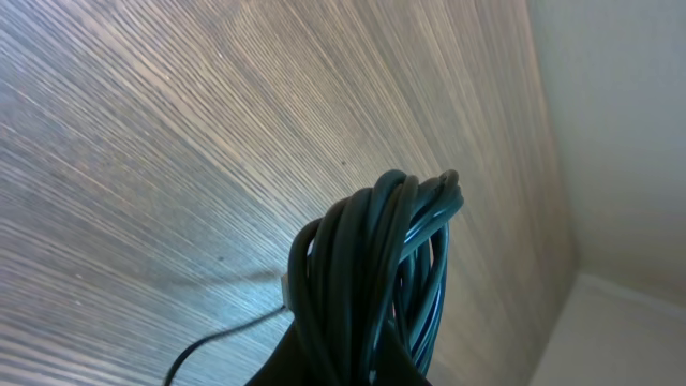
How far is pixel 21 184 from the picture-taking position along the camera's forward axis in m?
0.157

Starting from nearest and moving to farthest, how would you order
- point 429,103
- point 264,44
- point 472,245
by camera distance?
point 264,44, point 429,103, point 472,245

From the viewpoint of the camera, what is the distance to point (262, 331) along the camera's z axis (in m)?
0.262

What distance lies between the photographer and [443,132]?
35.6 cm

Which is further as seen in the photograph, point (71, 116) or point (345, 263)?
point (71, 116)

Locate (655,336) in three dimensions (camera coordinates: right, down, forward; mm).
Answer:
(644, 293, 711)

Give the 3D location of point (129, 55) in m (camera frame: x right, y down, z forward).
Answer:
(-0.107, -0.070, 0.172)

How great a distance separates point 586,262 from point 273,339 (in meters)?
0.806

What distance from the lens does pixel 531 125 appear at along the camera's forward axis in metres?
0.487

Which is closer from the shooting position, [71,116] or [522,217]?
[71,116]

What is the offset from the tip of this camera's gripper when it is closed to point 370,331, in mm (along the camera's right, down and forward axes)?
(6, -5, -24)

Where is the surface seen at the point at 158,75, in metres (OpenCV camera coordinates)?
(-0.098, -0.063, 0.182)

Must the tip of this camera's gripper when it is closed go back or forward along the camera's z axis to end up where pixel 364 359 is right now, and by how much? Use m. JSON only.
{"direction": "back", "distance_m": 0.033}

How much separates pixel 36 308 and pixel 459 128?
365 mm

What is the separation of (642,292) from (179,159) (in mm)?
964

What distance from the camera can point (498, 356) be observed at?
1.972 feet

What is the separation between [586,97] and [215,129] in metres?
0.494

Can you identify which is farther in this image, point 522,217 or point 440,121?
point 522,217

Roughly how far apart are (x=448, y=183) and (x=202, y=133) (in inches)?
6.04

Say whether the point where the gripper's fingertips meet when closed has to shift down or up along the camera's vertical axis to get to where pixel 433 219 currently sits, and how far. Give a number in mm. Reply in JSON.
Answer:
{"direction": "up", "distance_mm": 26}

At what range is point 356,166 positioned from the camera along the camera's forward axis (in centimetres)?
28.8

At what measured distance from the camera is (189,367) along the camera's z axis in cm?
22.9

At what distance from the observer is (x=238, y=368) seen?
25.5cm

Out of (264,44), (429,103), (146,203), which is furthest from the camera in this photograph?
(429,103)

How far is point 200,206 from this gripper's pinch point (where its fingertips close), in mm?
147

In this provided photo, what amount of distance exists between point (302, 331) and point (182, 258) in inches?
6.51

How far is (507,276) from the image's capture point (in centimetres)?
54.6
